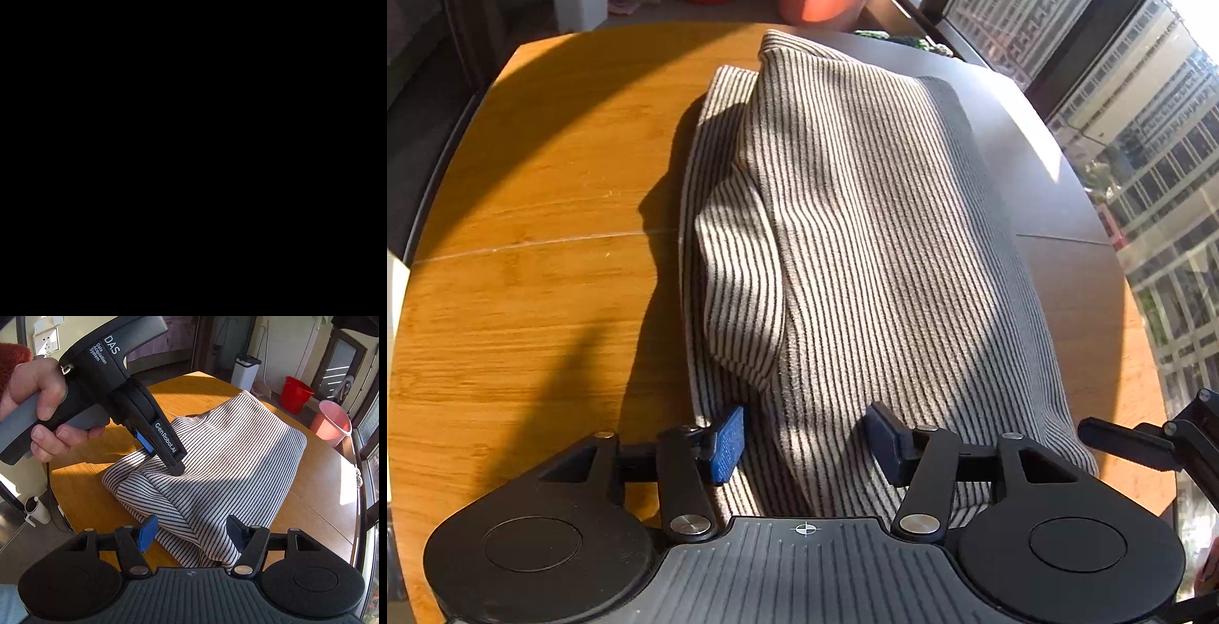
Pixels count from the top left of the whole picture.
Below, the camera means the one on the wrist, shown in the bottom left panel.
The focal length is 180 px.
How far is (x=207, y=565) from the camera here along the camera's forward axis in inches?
6.50

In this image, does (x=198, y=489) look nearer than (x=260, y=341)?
Yes

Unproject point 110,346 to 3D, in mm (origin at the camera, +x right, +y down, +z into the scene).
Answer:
(-52, -82, 86)

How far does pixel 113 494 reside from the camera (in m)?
0.213

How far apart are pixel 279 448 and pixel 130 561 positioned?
27.9 centimetres

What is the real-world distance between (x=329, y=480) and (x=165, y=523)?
33.7cm

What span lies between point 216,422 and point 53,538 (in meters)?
0.905

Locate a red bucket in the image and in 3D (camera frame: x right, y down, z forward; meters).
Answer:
(295, 395), at (1.020, -0.736, 1.383)

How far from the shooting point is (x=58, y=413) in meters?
0.111

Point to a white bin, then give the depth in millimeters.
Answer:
(245, 371), 1383 millimeters

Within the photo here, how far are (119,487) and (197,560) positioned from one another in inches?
4.59

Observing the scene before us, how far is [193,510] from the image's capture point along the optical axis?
187 mm

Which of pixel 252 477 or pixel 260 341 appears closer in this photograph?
pixel 252 477

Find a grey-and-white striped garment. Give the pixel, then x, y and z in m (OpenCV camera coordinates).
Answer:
(225, 462), at (0.049, -0.010, 0.239)

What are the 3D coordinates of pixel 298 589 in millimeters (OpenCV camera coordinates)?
(35, 38, 39)

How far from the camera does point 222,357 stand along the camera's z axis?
5.732ft

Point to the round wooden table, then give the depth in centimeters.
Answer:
[189,387], 42.5 centimeters

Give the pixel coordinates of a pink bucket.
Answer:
(331,423)

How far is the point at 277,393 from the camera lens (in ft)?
5.673

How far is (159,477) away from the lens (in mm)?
206

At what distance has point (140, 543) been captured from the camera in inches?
3.64

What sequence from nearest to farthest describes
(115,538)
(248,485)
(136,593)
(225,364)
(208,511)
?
(136,593) < (115,538) < (208,511) < (248,485) < (225,364)
